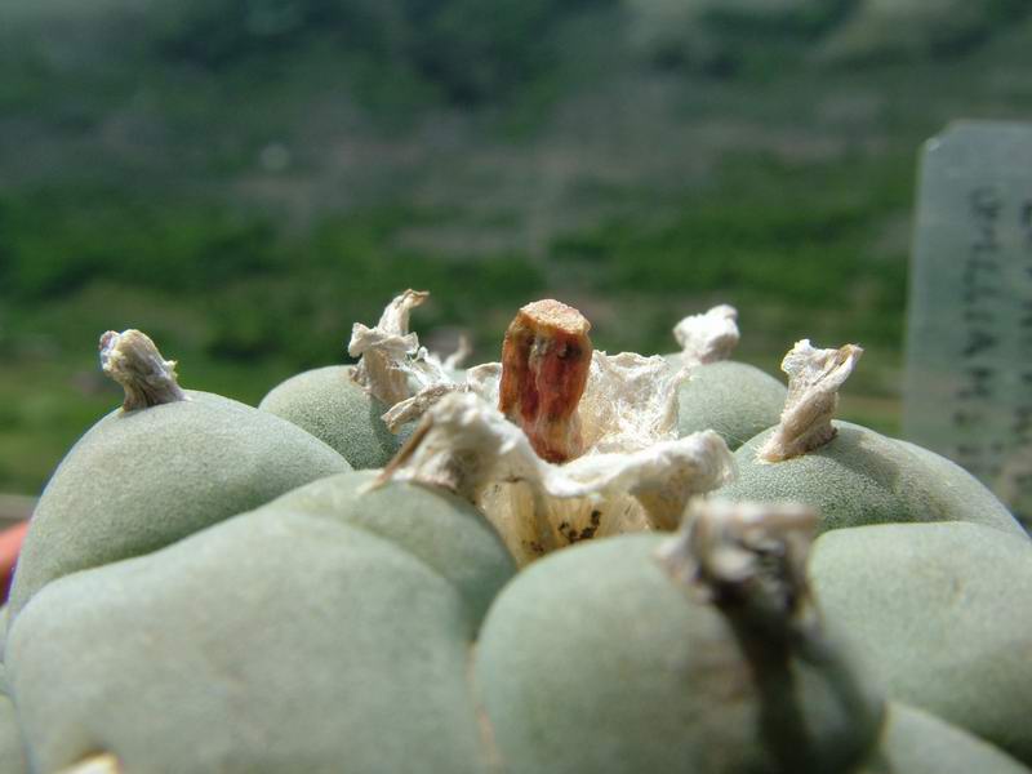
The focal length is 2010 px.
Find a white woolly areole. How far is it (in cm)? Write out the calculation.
Location: (551, 488)
Endpoints: (396, 459), (724, 483)
Apparent size = √((724 − 396)² + (483 − 459)²) = 329 px
Real size ≈ 1.7 cm
Depth = focal length × real size ÷ apparent size = 2010 × 1.7 ÷ 329 = 10.4 cm
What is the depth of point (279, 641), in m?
0.091
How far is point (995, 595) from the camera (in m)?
0.101
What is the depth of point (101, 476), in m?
0.108
